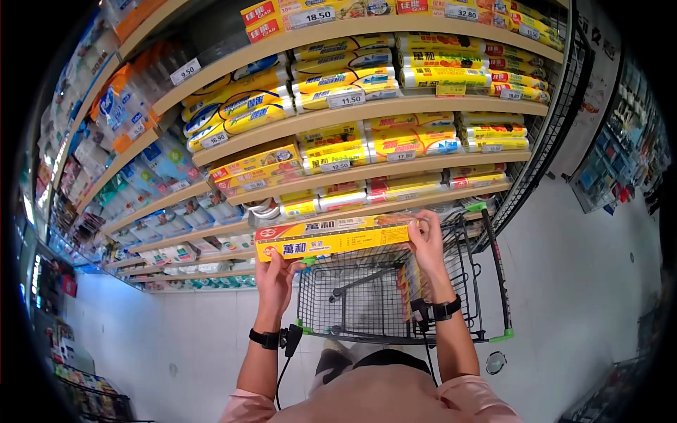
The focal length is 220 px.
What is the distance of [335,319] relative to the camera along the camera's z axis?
1.060 meters

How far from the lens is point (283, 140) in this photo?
0.614 metres

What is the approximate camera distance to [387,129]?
2.083 feet

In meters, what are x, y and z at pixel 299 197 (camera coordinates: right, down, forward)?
(-0.195, -0.096, 0.861)

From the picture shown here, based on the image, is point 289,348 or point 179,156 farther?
point 179,156

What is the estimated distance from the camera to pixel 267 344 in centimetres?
34.8

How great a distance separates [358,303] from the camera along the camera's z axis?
1.094 m

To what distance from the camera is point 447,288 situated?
37.9 cm

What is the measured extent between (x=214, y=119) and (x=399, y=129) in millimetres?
561

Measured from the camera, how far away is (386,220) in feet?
1.396

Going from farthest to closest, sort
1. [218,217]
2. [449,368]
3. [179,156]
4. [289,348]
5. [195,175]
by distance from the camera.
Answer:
[218,217] > [195,175] > [179,156] > [289,348] > [449,368]

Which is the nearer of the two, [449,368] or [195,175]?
[449,368]

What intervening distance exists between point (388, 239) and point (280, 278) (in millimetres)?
232

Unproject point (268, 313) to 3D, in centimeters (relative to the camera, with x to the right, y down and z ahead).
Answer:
(-14.6, 17.1, 36.0)

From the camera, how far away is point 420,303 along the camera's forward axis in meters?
0.412

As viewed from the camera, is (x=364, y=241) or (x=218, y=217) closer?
(x=364, y=241)

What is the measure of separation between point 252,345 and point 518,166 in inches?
45.79

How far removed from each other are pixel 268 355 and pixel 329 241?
0.261 m

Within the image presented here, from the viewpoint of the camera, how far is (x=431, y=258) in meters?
0.391

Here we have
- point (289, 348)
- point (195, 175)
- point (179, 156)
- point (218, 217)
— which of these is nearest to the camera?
point (289, 348)

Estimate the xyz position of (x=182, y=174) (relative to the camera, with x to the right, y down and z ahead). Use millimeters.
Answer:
(-578, -165, 593)

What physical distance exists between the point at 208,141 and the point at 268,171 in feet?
0.712

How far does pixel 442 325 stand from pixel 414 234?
19.6 cm
